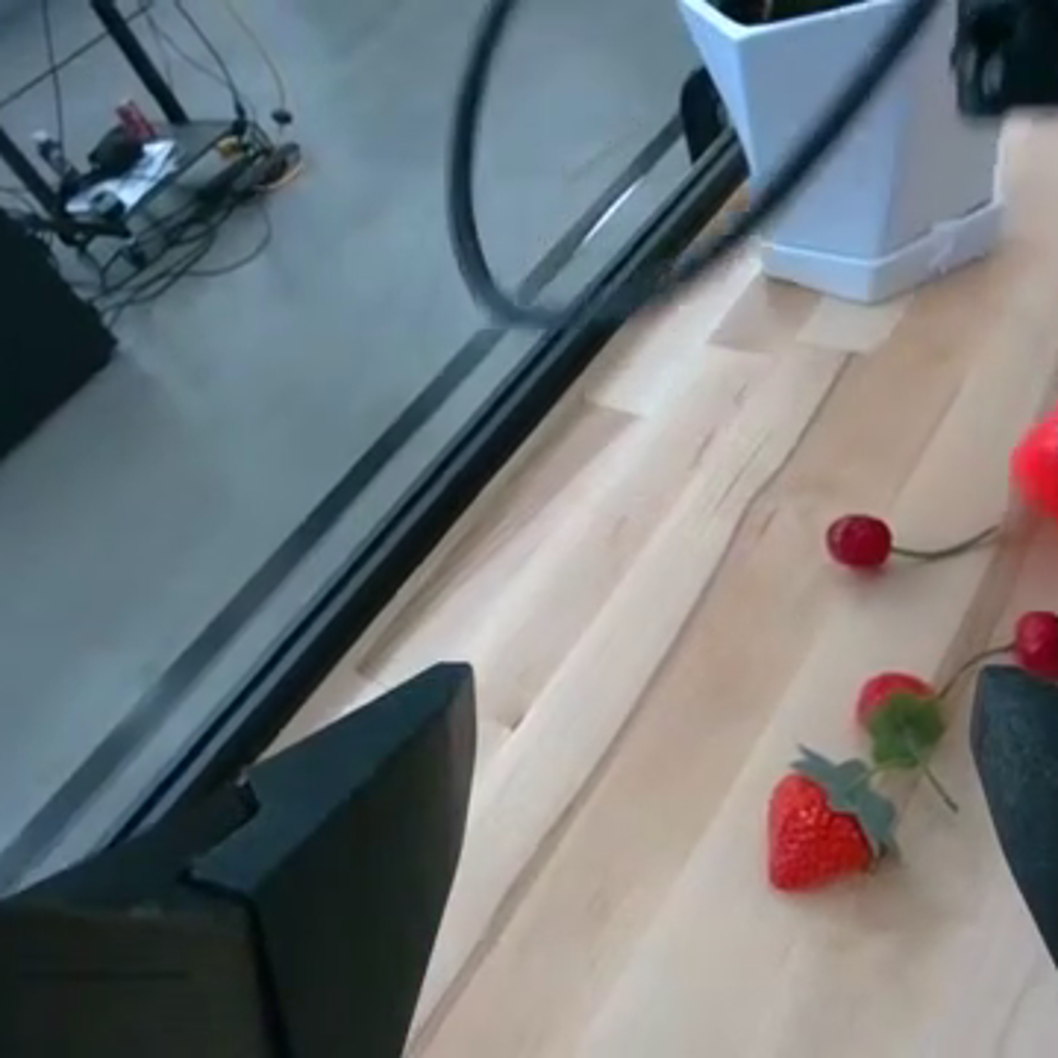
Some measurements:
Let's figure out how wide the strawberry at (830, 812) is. It measures about 0.037 m.
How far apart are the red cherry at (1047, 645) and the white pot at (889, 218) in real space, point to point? approx 0.219 m
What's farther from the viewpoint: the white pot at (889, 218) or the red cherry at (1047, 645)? the white pot
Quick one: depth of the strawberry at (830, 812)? Roughly 0.282 m from the viewpoint.
